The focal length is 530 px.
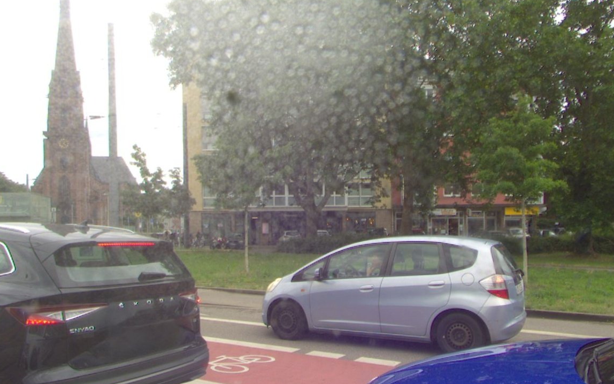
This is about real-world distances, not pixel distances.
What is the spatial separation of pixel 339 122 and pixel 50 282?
2532cm

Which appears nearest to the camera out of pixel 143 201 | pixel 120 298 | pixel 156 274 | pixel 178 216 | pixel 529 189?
pixel 120 298

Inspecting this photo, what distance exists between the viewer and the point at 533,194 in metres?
13.8

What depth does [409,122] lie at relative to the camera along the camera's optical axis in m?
29.7

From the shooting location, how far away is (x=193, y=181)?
50.8 metres

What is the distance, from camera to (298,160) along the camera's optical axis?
1246 inches

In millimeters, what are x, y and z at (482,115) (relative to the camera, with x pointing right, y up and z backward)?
(8247, 3436, -25274)

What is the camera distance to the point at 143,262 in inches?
177

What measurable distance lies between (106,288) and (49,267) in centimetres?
39

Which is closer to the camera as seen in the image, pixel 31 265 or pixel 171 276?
pixel 31 265

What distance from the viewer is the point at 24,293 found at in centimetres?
324

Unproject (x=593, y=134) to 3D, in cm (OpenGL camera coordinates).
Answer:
(1283, 245, -2413)

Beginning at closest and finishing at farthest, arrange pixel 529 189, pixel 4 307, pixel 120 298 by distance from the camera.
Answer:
pixel 4 307
pixel 120 298
pixel 529 189

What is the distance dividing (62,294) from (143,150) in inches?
1040

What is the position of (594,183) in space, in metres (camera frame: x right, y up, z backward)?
(14.76, 0.38, -27.52)

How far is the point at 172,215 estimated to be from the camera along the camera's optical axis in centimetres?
3702

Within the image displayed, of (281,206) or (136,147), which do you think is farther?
(281,206)

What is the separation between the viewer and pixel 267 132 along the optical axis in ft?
118

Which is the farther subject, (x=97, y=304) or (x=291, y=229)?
(x=291, y=229)

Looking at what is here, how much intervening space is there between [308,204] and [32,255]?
3370cm

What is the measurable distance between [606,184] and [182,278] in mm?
25000

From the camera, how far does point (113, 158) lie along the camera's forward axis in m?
22.9

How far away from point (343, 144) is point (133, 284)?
2687cm
